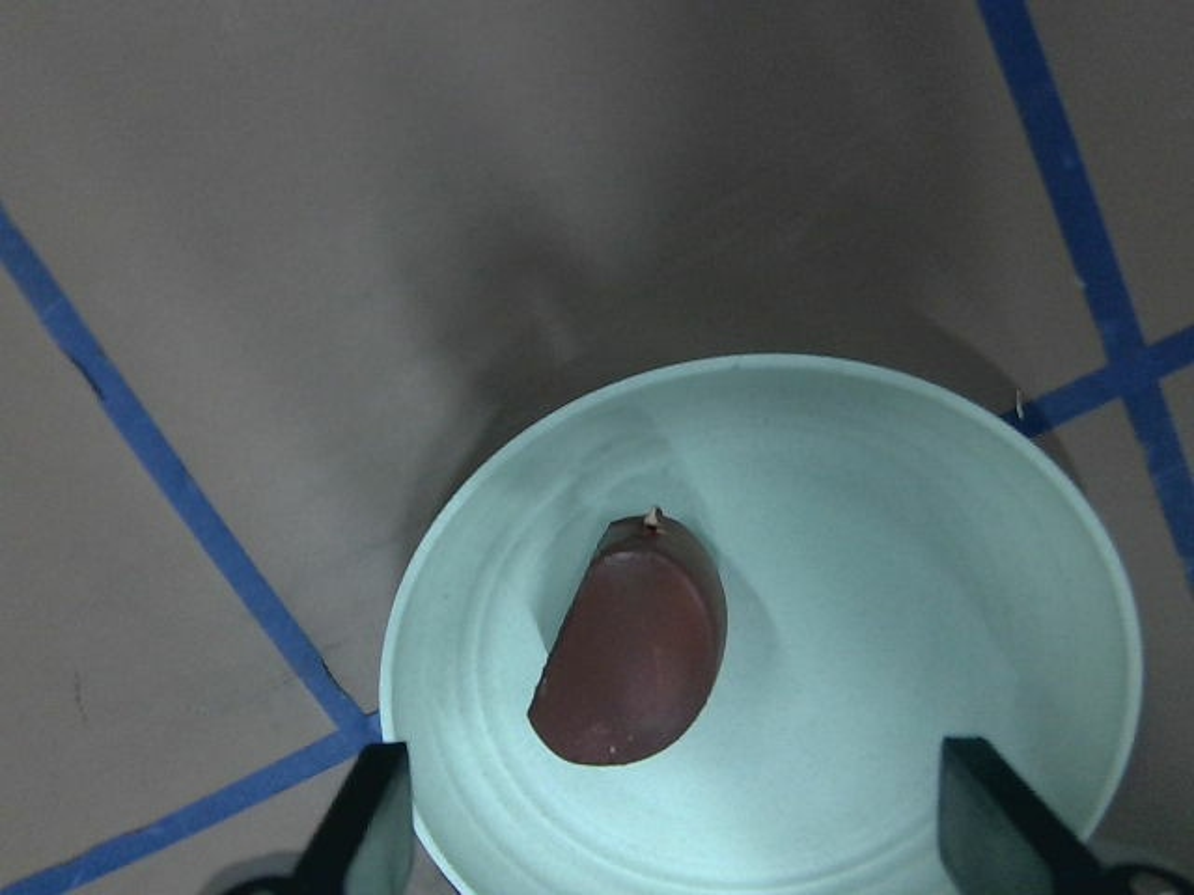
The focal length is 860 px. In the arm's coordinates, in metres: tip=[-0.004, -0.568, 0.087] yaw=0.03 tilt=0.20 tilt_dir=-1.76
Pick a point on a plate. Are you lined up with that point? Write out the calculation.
Plate: pixel (926, 586)
Spot straight below the gripper: (663, 637)
Error right in the picture ≈ 0.073 m
Error up in the picture ≈ -0.005 m, after correcting for the viewing angle (in raw pixels, the point is above the landing spot)
Picture right, in the arm's axes = (cos(yaw), sin(yaw)) = (cos(0.03), sin(0.03)) = (1.000, 0.030)
Picture up, in the arm's axes = (-sin(yaw), cos(yaw)) = (-0.030, 1.000)
Move = error right × picture right + error up × picture up = 0.073 × (1.000, 0.030) + (-0.005) × (-0.030, 1.000) = (0.073, -0.003) m
Goal = tip + move = (-0.004, -0.568) + (0.073, -0.003) = (0.069, -0.571) m
Length of the move = √(0.073² + (-0.003)²) = 0.073 m
Lined up (within 0.02 m)? 0.073 ≥ 0.02, so no
